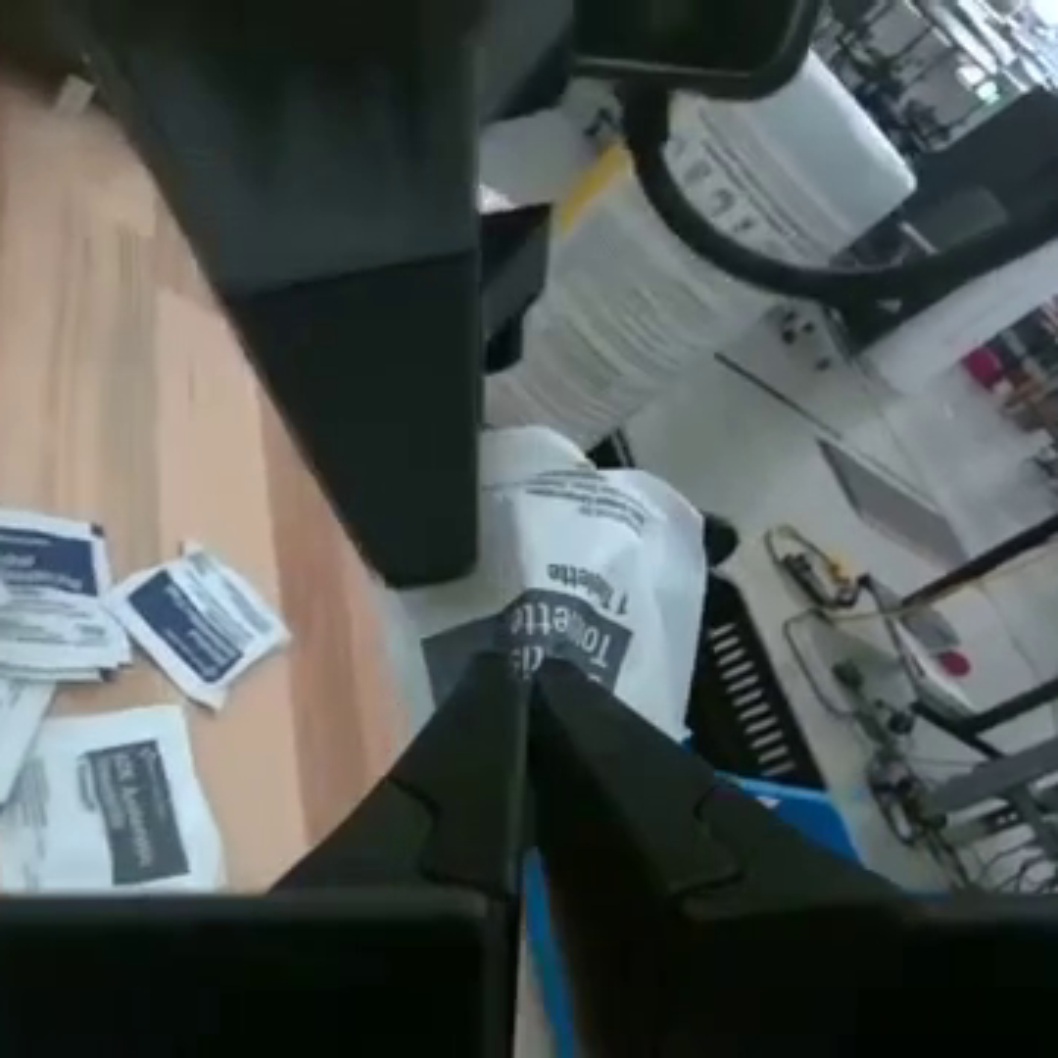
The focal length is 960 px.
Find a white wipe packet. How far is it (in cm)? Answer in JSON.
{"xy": [101, 824], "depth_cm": 23.6}
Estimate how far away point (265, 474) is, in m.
0.355
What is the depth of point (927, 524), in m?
4.774
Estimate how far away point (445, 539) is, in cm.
10.8
